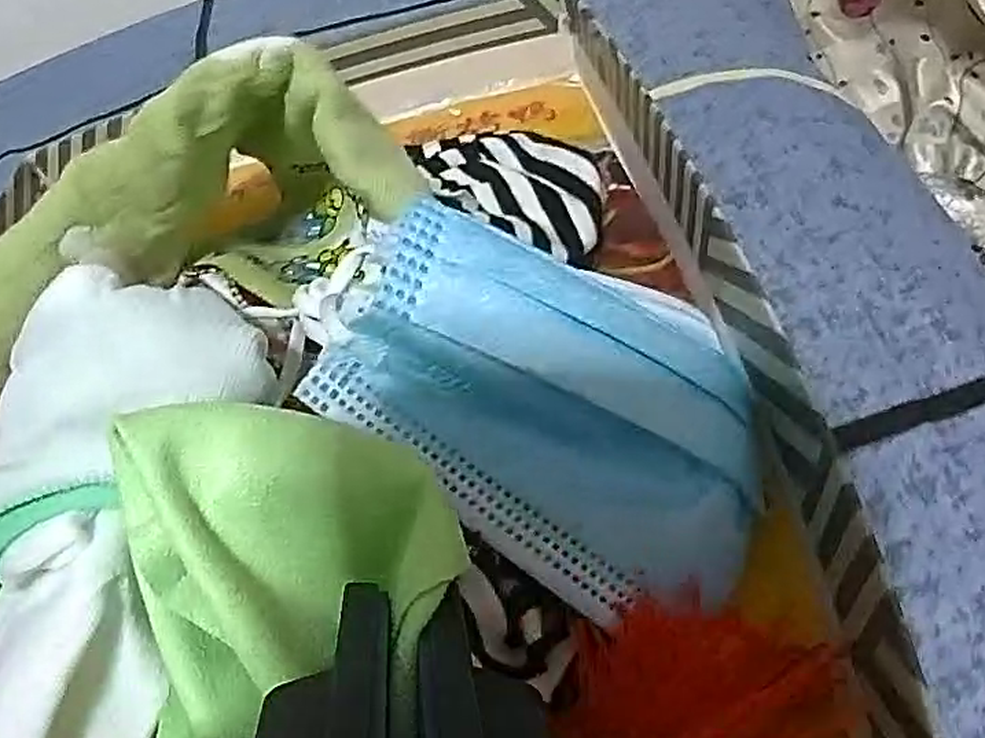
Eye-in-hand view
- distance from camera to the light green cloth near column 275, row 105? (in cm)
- 18.0 cm
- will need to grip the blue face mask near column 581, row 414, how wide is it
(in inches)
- 2.0 in
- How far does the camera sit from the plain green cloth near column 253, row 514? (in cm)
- 11.4 cm
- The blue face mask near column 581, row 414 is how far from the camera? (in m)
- 0.135 m
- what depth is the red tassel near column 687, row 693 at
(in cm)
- 12.4 cm
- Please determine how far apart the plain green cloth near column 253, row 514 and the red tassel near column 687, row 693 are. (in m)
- 0.074 m
